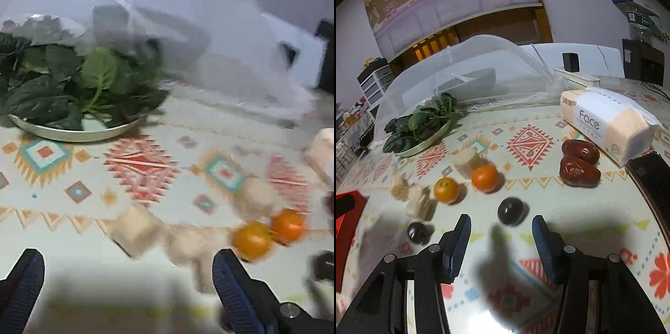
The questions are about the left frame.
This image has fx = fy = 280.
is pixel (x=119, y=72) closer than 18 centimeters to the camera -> no
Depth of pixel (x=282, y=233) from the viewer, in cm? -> About 23.7 centimeters from the camera.
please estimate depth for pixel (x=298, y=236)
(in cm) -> Around 23.6 centimeters.
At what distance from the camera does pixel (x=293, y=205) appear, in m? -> Somewhere near 0.298 meters.
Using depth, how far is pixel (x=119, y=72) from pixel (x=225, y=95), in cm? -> Somewhere around 19.5 centimeters.
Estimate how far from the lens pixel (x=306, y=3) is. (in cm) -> The depth is 126.9 centimeters.
